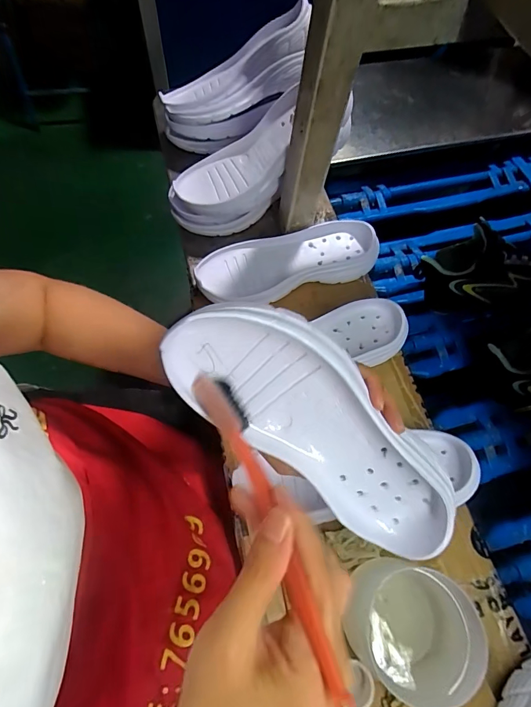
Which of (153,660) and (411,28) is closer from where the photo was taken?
(411,28)

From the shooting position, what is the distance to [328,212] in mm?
592

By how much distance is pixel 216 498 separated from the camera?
510mm

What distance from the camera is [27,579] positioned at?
233 millimetres

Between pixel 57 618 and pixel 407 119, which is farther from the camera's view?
pixel 407 119

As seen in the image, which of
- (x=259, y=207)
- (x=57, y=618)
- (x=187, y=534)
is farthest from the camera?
(x=259, y=207)

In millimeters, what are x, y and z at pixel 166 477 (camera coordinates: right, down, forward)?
(-117, 145, 475)

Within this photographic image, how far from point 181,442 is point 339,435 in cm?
30.5

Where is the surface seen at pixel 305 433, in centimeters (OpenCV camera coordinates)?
(2.9, 5.7, 28.9)

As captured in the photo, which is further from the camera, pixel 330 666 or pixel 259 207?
pixel 259 207

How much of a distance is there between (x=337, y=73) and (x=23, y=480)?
1.305 feet

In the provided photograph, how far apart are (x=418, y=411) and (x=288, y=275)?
23.6 centimetres

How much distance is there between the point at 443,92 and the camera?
2.315 feet

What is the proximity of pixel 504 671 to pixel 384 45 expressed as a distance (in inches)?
22.72

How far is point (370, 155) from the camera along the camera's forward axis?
0.63m

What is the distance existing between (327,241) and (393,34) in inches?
9.87

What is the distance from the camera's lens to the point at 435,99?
2.288ft

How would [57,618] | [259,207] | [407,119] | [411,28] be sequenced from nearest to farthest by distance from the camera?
[57,618], [411,28], [259,207], [407,119]

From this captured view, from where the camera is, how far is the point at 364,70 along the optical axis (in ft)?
2.25

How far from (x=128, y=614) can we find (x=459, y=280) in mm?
564

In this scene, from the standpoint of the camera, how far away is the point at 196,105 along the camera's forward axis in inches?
21.56

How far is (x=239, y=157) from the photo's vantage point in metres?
0.51

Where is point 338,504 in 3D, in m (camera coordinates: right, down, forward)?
(0.053, 0.108, 0.294)
